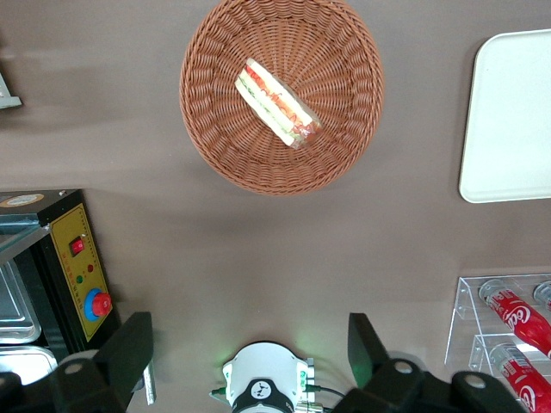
Find the round reddish-brown wicker basket. Give the pixel, then the depth in cm. 214,128, 53 cm
Locate a sandwich and estimate the distance from the camera (cm). 277,103, 44 cm
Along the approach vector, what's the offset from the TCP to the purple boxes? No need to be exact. not found
